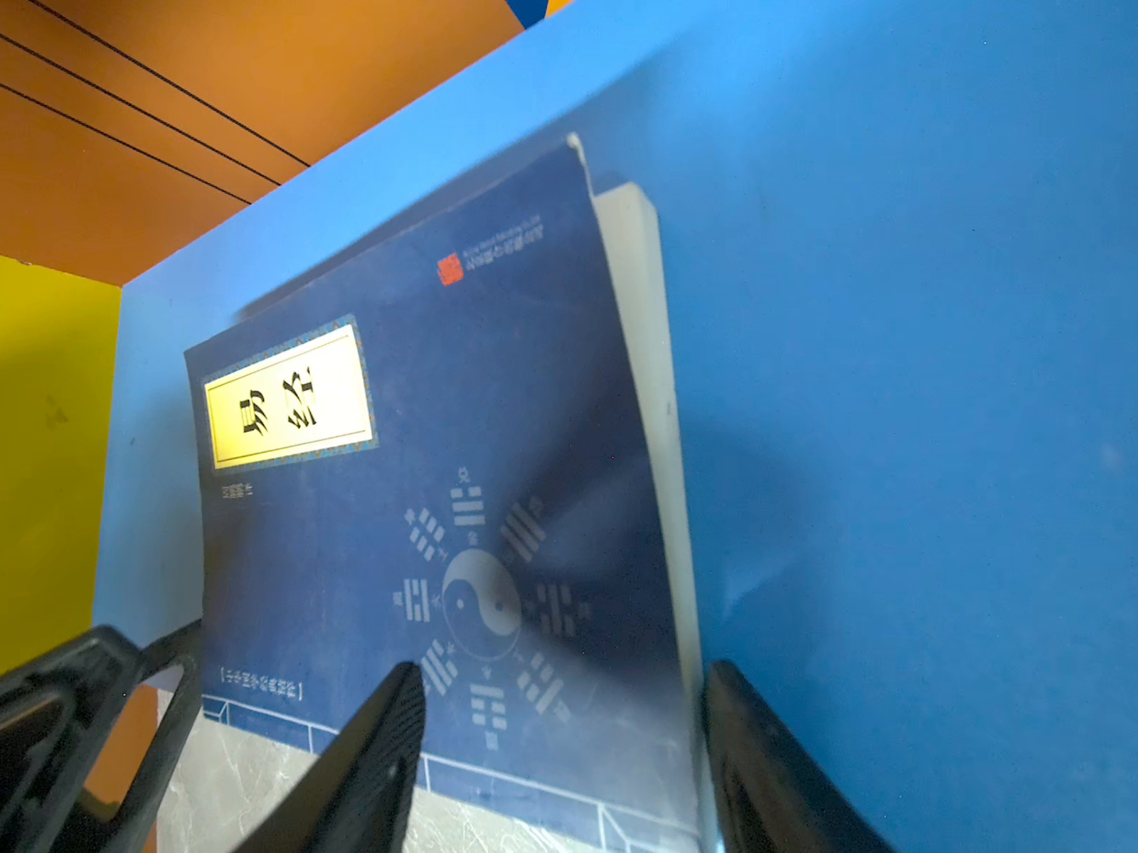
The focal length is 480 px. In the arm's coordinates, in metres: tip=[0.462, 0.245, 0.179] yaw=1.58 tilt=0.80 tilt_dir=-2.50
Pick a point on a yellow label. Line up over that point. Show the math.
Yellow label: pixel (290, 406)
Spot straight below the gripper: (565, 680)
Error right in the image ≈ -0.096 m
Error up in the image ≈ 0.061 m
Image right, in the arm's axes = (cos(yaw), sin(yaw)) = (cos(1.58), sin(1.58)) = (-0.009, 1.000)
Image up, in the arm's axes = (-sin(yaw), cos(yaw)) = (-1.000, -0.009)
Move = error right × image right + error up × image up = -0.096 × (-0.009, 1.000) + 0.061 × (-1.000, -0.009) = (-0.060, -0.097) m
New position = tip + move = (0.462, 0.245) + (-0.060, -0.097) = (0.402, 0.148) m
Length of the move = √((-0.060)² + (-0.097)²) = 0.114 m
Lined up before the move (within 0.02 m)? 0.114 ≥ 0.02, so no
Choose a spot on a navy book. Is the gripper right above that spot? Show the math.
Navy book: pixel (428, 475)
Spot straight below the gripper: (565, 680)
Error right in the image ≈ -0.037 m
Error up in the image ≈ 0.040 m
Image right, in the arm's axes = (cos(yaw), sin(yaw)) = (cos(1.58), sin(1.58)) = (-0.009, 1.000)
Image up, in the arm's axes = (-sin(yaw), cos(yaw)) = (-1.000, -0.009)
Move = error right × image right + error up × image up = -0.037 × (-0.009, 1.000) + 0.040 × (-1.000, -0.009) = (-0.040, -0.037) m
New position = tip + move = (0.462, 0.245) + (-0.040, -0.037) = (0.422, 0.208) m
Length of the move = √((-0.040)² + (-0.037)²) = 0.054 m
Lined up (within 0.02 m)? 0.054 ≥ 0.02, so no
